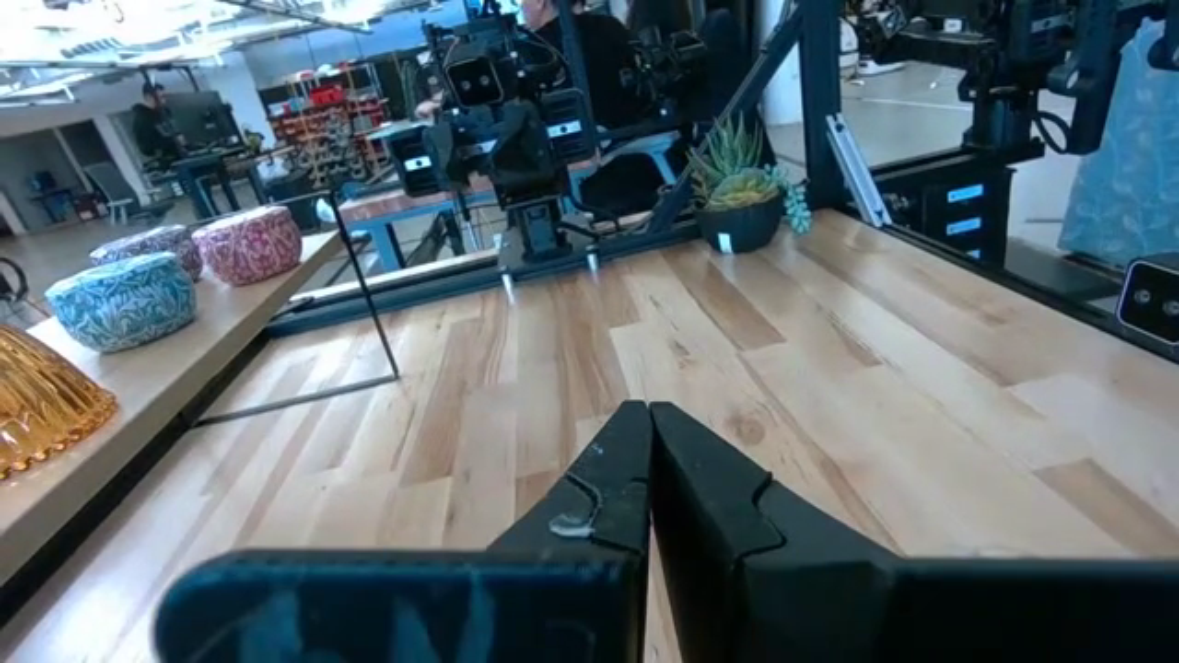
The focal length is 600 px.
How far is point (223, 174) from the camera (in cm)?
393.3
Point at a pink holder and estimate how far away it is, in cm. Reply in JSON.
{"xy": [251, 245], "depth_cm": 38.8}
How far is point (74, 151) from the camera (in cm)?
373.2
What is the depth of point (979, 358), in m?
0.40
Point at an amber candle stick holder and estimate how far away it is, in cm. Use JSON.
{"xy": [56, 406], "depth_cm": 22.3}
